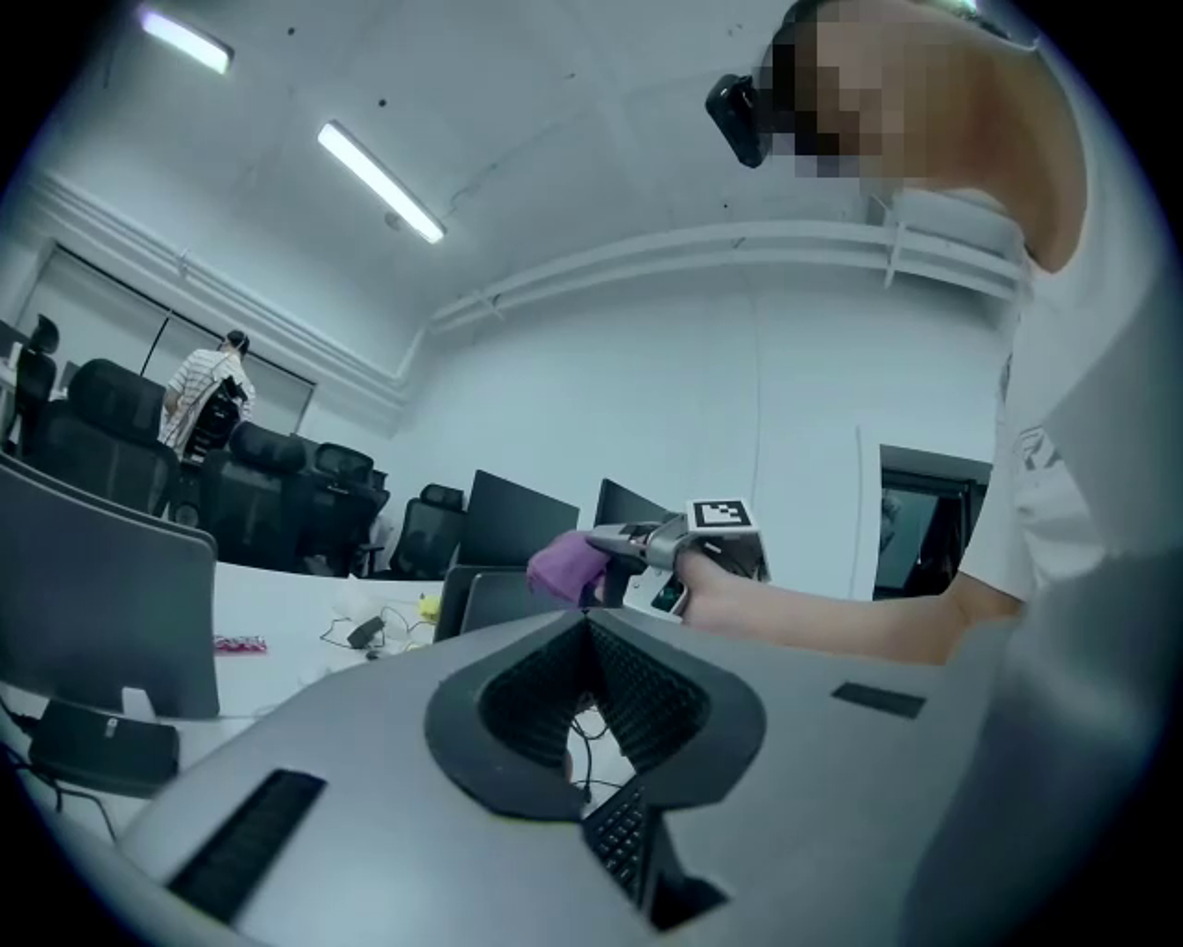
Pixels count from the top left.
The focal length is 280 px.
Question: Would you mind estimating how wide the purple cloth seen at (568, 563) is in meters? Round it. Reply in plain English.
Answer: Looks like 0.07 metres.

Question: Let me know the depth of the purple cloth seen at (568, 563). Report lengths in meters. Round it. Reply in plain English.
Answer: It's about 0.33 metres away.

